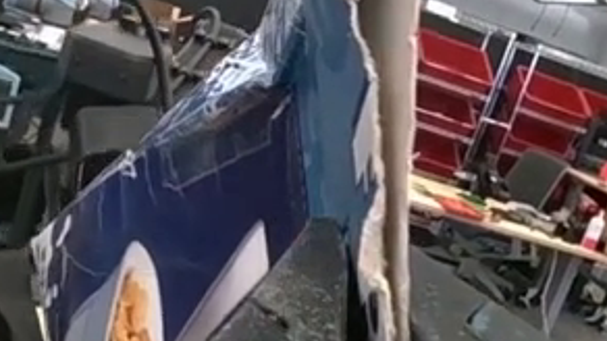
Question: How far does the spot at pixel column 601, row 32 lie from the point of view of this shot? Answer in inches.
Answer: 217.3

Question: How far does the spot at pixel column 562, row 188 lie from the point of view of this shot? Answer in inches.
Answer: 173.7

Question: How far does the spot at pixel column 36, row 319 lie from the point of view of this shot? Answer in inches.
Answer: 12.4

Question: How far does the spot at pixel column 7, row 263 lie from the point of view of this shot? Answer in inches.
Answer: 12.8

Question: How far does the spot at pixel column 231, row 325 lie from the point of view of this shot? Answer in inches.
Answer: 2.7

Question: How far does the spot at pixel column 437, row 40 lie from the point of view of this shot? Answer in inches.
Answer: 204.3

